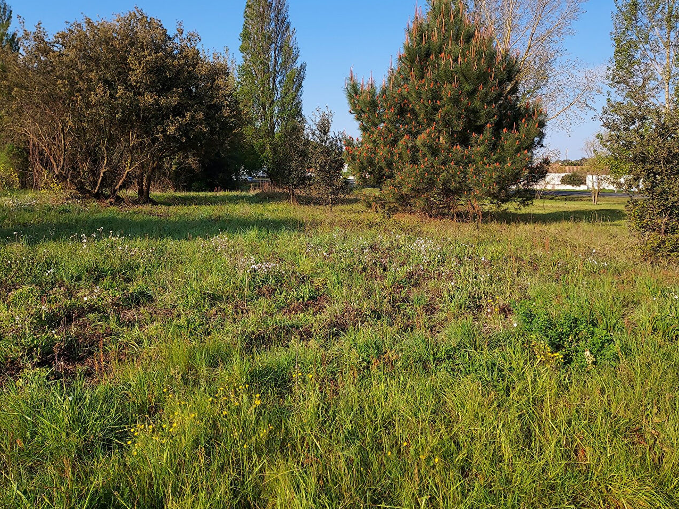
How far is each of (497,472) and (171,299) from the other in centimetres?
368

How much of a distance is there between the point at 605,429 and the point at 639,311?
2.50m

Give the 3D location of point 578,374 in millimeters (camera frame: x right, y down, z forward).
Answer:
(1797, 902, 3067)

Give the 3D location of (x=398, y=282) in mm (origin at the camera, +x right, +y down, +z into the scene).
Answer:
(782, 365, 5423)

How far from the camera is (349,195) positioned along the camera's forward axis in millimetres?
22972

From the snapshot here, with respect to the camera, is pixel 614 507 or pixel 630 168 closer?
pixel 614 507

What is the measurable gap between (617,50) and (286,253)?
17675 mm

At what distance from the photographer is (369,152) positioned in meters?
12.9

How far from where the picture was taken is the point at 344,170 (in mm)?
16706

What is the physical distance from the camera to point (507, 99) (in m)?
11.8

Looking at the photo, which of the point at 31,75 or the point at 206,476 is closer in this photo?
the point at 206,476

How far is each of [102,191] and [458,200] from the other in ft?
39.3

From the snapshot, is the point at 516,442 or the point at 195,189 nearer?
the point at 516,442

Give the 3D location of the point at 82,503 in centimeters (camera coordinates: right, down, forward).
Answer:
(-117, 113, 188)

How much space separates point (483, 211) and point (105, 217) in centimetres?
1237

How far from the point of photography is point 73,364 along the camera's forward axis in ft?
11.1

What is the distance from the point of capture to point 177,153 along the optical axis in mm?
15071

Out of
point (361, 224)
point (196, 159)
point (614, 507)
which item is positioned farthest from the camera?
point (196, 159)

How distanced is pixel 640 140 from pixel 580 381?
5916 millimetres

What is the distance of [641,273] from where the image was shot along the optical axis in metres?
5.82

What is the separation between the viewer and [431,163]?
11.4 metres

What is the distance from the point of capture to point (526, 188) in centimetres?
1223

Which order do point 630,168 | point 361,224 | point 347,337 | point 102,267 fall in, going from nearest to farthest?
point 347,337
point 102,267
point 630,168
point 361,224
